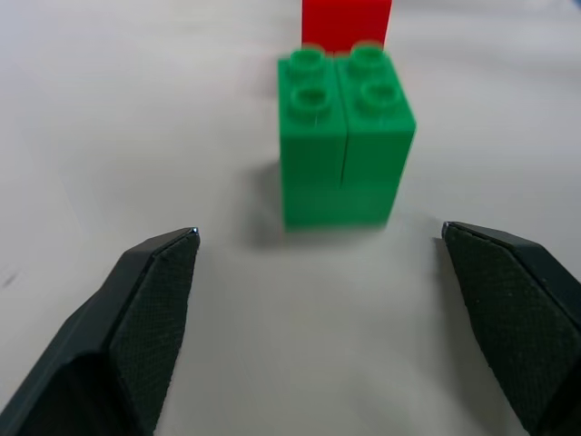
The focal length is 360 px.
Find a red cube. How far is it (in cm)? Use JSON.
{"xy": [346, 24], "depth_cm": 12.4}
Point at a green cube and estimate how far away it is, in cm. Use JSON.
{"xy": [339, 154], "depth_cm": 8.1}
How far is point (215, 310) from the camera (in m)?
0.088
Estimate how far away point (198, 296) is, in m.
0.091
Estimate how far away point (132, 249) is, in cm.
8.0
